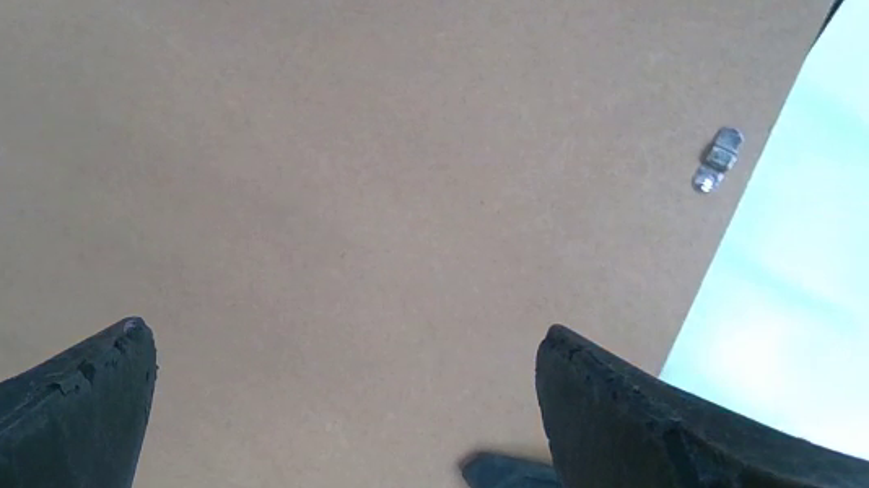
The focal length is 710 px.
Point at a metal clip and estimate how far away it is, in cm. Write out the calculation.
Pixel: (720, 155)
Endpoints: (701, 193), (733, 129)
Size in pixels = √((733 - 701)² + (193 - 129)²) = 72 px
Physical size ≈ 2.3 cm
Distance = focal length · physical size / size in pixels = 710 · 2.3 / 72 = 22.7 cm
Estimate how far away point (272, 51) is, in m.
0.281
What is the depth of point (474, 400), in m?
0.256
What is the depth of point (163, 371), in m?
0.296
